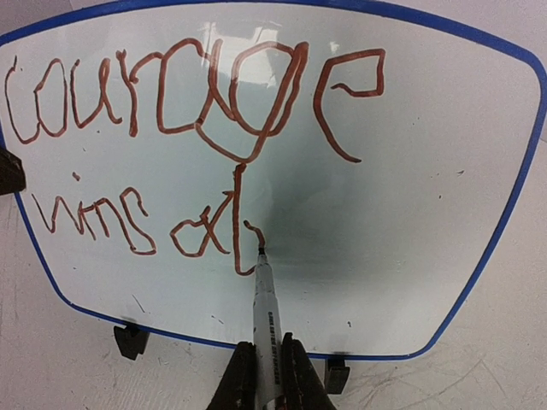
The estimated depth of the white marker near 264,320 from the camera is 0.102 m.
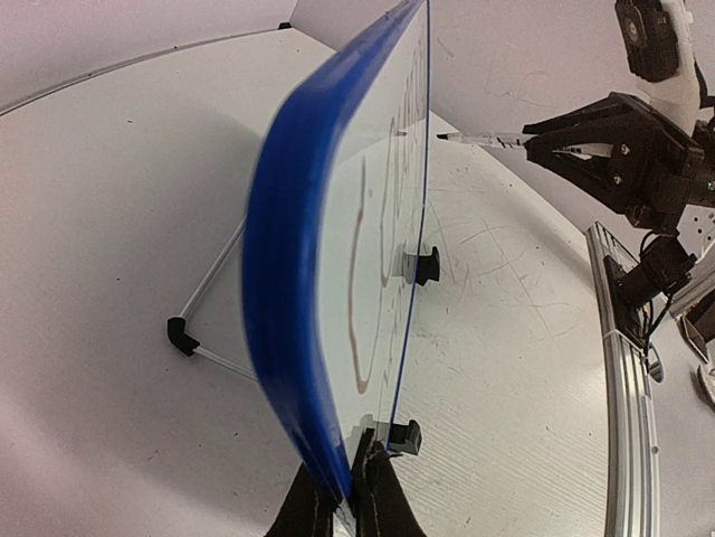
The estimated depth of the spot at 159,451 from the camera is 0.170 m.
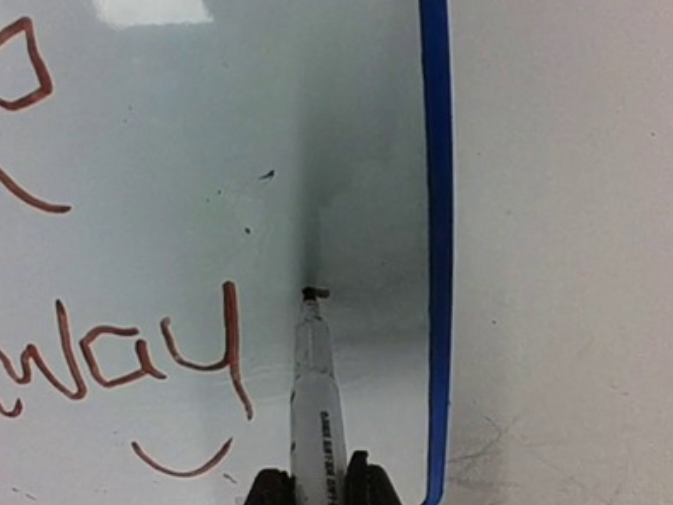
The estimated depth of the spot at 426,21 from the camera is 0.115 m.
